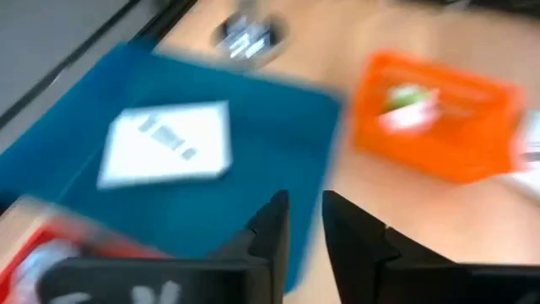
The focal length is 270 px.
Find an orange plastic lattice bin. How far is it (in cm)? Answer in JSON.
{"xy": [443, 152], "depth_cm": 25.1}
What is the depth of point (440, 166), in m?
0.275
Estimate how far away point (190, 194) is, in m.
0.269
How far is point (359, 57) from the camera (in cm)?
38.6
